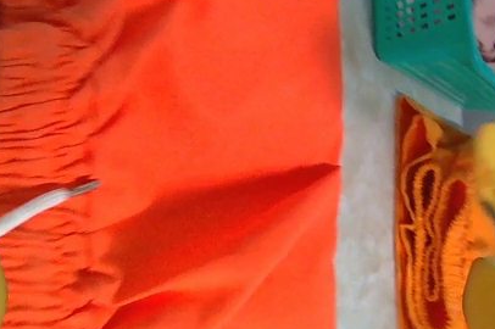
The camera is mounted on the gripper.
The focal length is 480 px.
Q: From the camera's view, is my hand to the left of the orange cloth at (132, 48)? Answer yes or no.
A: no
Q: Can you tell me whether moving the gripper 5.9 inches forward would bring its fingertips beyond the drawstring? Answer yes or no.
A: yes
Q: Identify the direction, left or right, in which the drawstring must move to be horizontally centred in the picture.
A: right
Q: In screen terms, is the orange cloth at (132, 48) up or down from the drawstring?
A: up
